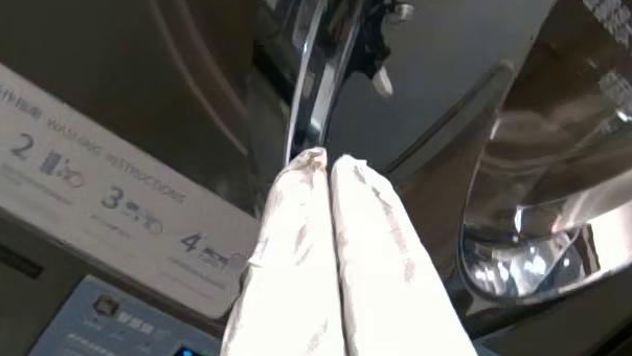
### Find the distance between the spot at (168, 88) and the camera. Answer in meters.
The depth is 0.425 metres.

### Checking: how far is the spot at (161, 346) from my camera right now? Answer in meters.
0.519 metres, roughly.

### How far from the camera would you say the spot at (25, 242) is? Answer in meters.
0.461 metres or so.

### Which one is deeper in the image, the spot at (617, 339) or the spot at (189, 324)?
The spot at (617, 339) lies farther out.

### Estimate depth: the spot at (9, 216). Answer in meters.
Estimated at 0.450 metres.

